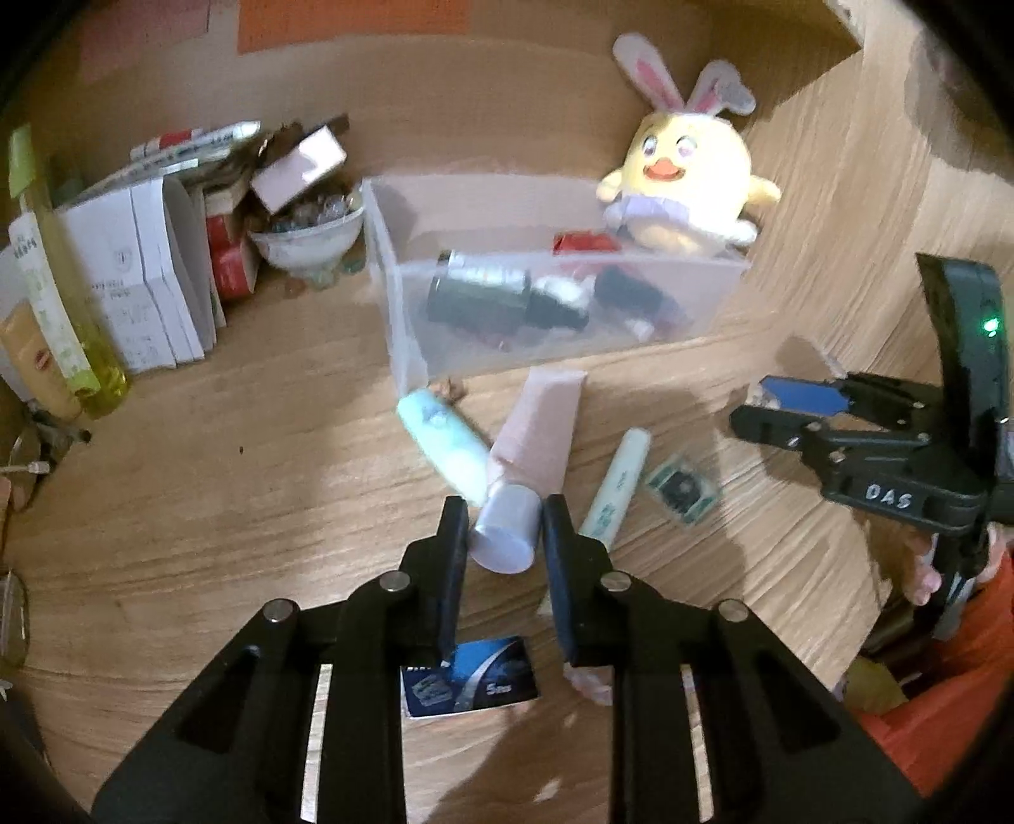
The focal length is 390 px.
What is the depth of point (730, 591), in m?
0.147
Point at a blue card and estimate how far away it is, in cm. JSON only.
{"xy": [470, 682], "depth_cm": 11.1}
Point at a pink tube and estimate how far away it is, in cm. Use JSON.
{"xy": [539, 431], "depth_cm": 17.4}
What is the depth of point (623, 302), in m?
0.222
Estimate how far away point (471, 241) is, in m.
0.319
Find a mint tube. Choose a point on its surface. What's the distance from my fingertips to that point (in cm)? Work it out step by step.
Where the fingertips would meet: at (505, 510), depth ≈ 13.1 cm
Mint tube: at (443, 449), depth ≈ 17.4 cm
Ahead = object depth - fingertip depth = 17.4 - 13.1 = 4.3 cm
Right of the fingertips ≈ -2.8 cm
Down from the fingertips ≈ -1.6 cm
Total distance = sqrt(ahead^2 + right^2 + down^2) = sqrt(4.3^2 + (-2.8)^2 + (-1.6)^2) = 5.4 cm
